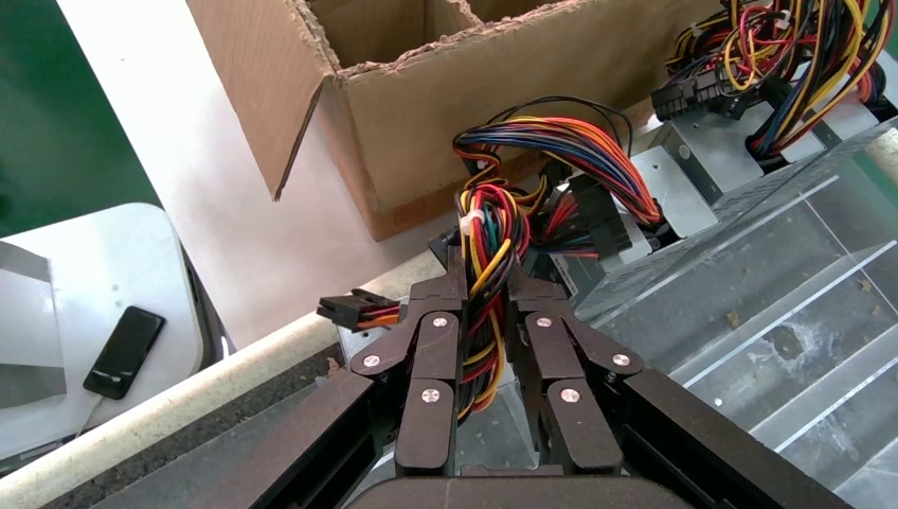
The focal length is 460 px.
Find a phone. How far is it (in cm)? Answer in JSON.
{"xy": [126, 349], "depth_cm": 91.0}
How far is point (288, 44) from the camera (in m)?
0.281
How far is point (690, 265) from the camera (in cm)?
44.8
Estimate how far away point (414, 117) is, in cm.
30.5
